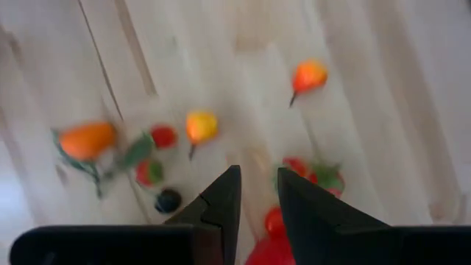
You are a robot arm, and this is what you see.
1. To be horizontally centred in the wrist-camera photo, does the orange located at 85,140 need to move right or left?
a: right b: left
a
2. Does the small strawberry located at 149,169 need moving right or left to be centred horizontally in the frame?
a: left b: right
b
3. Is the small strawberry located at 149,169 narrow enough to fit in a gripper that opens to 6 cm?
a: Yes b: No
a
